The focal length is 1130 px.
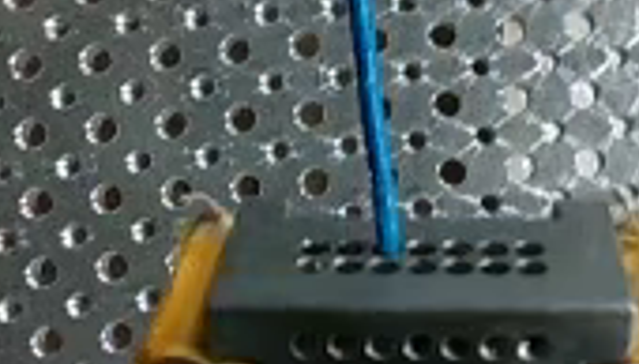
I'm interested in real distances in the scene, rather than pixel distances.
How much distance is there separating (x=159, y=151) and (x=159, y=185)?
1.0cm

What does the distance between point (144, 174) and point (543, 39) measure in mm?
127

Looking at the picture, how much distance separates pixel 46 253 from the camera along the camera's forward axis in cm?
35.0

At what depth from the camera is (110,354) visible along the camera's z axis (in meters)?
0.35

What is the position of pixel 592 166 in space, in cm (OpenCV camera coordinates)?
(8.3, -0.5, 33.8)

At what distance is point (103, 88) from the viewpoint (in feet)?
1.15

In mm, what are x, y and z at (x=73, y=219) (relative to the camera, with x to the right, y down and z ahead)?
(-74, 11, 349)

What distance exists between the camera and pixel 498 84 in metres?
0.34

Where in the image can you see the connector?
(415,290)

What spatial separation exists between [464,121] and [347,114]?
0.04m

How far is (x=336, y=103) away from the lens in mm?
342

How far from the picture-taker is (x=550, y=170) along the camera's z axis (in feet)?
1.10

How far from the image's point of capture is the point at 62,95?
1.159 feet

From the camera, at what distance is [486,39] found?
1.108 ft

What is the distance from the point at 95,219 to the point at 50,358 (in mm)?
44
